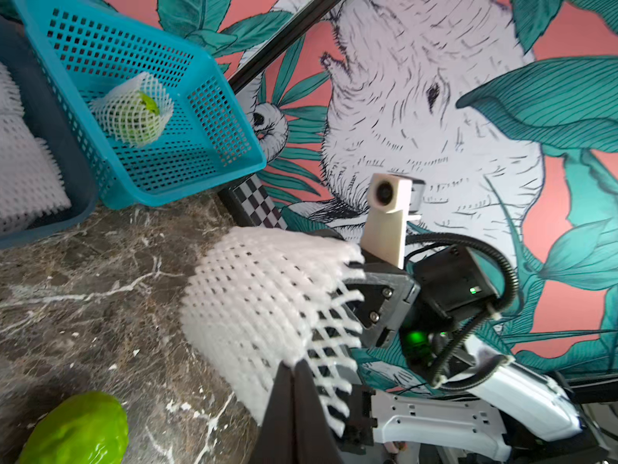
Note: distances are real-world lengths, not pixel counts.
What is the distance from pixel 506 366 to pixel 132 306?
0.488m

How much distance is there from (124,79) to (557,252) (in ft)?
3.002

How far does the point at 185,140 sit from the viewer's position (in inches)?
20.74

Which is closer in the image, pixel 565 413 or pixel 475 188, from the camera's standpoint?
pixel 565 413

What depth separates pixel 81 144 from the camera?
0.917 feet

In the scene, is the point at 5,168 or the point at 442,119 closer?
the point at 5,168

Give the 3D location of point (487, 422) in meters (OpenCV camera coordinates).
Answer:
(0.270, 0.271, 0.421)

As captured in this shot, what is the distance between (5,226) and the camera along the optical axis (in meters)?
0.221

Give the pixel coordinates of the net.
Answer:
(261, 305)

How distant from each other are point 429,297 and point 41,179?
1.365 ft

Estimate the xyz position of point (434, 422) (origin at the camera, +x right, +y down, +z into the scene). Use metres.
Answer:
(0.197, 0.281, 0.432)

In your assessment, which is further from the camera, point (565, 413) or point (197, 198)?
point (197, 198)

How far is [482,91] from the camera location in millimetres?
573

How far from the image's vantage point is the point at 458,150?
0.613 metres

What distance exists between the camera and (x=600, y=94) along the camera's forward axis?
1.684 ft

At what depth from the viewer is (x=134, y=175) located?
0.398m

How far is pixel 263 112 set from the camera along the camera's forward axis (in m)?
0.759

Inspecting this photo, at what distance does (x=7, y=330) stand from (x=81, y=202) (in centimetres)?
13.0
